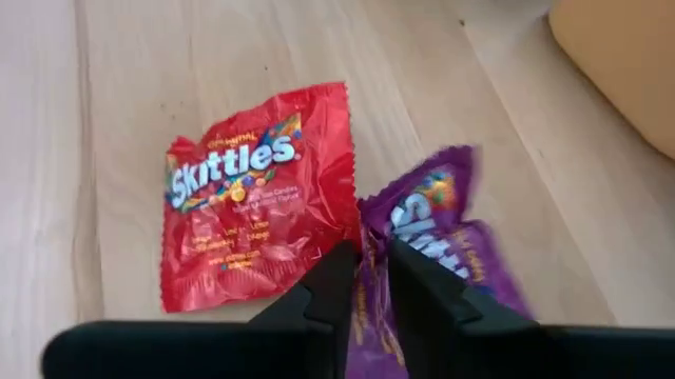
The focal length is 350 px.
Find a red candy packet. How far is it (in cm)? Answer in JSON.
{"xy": [261, 211], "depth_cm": 11.0}
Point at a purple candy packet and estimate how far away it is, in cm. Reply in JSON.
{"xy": [413, 212], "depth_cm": 10.8}
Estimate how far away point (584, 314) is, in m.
0.135
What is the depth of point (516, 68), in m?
0.176
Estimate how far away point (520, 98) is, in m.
0.170
